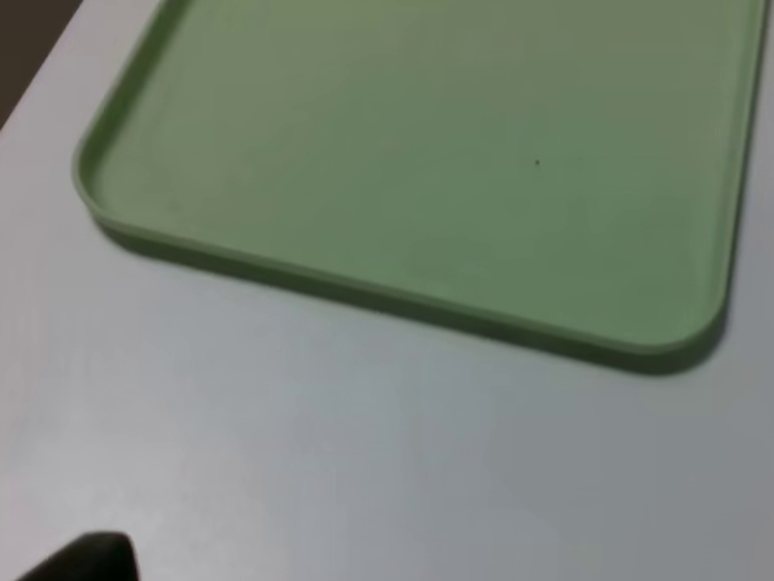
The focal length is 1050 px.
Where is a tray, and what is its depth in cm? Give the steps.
Position in the image: (439, 127)
Edges: (130, 63), (747, 150)
Apparent span = √((747 - 130)² + (150 - 63)²) = 623 px
Real span ≈ 26.7 cm
Distance = focal length × real span / apparent span = 1050 × 26.7 / 623 = 45.0 cm
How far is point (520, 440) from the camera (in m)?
0.381
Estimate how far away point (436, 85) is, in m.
0.465
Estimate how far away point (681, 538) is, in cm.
36.7
